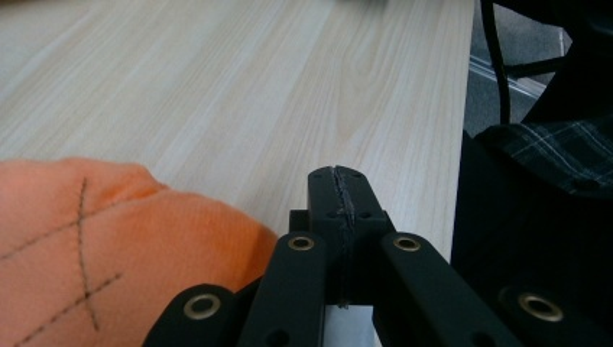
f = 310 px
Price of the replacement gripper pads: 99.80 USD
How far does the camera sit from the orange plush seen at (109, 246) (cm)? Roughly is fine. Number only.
12

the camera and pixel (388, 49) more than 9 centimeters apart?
yes

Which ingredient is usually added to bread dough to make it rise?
Yeast

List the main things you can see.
Orange plush item, wooden-looking tabletop, black gripper, dark plaid fabric

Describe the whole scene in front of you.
My black gripper is closed above a pale tabletop with a wood-grain pattern. A soft orange item with dark stitched lines lies on the left. Beyond the table's right edge there is dark clothing or fabric, part of it plaid, and a grey floor.

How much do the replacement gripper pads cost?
99.80 USD

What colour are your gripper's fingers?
My gripper's fingers are black.

